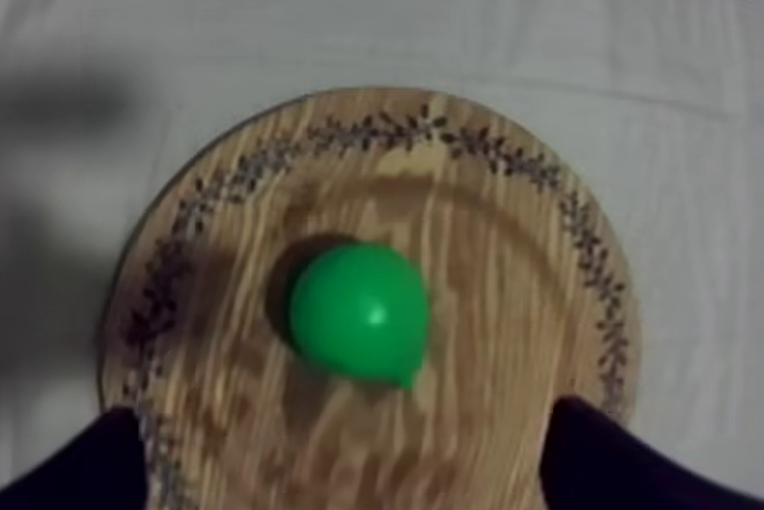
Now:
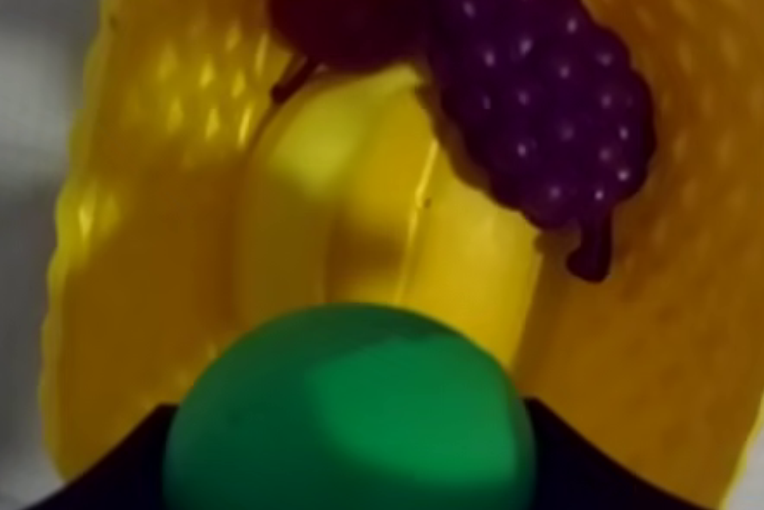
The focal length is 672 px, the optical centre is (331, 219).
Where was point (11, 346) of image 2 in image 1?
out of view
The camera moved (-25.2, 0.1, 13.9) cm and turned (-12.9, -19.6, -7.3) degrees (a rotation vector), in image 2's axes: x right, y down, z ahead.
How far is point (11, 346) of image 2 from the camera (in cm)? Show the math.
Same point in image 1: out of view, so can't triangulate
Depth ≈ 29.3 cm
